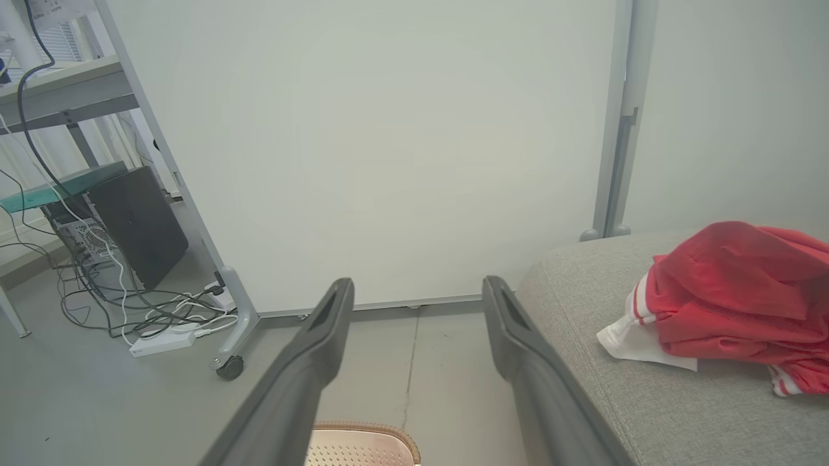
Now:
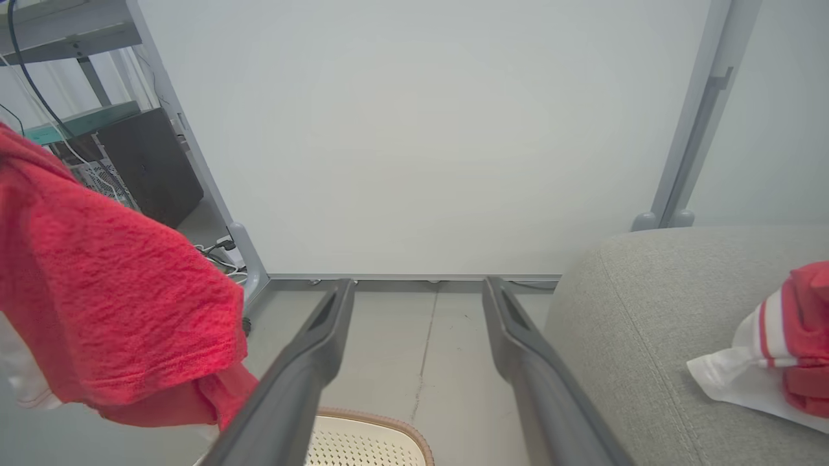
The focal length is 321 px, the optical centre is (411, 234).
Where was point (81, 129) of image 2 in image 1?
[76, 189]
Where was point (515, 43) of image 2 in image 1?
[463, 99]
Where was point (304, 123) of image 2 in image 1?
[289, 173]
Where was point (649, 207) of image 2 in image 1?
[591, 224]
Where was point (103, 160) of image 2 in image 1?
[96, 217]
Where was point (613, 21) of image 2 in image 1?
[537, 77]
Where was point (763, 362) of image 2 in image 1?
[637, 322]
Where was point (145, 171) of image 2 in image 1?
[132, 225]
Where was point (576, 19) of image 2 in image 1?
[508, 78]
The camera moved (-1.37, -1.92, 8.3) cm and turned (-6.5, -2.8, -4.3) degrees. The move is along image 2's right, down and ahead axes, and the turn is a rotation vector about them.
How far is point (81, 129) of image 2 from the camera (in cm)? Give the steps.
Match in image 1: (76, 189)
Lens distortion: too large to triangulate
Estimated depth ≈ 105.9 cm
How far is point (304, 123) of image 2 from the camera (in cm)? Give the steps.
Match in image 1: (289, 173)
Lens distortion: small
With the camera's turn undone = (289, 173) rotated by (6.5, 2.8, 4.3) degrees = (310, 127)
Shift in x = 310 − 304 = 6 px, too small to triangulate
Estimated depth ≈ 64.0 cm
